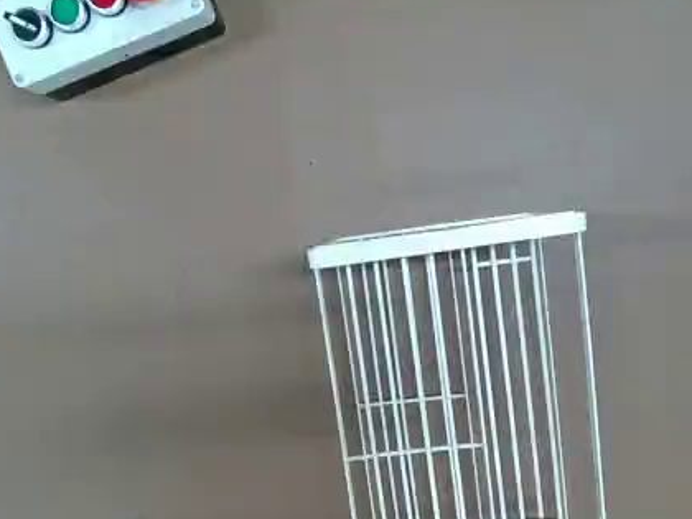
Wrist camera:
I'm checking: the point at column 327, row 285 further than 100 centimetres from the camera?
No
Please compute the straight-line distance between the point at column 15, row 28 and the point at column 282, row 81. Answer in centimetres.
21.2 centimetres
is the camera less than 100 centimetres away from the point at column 20, row 149
Yes
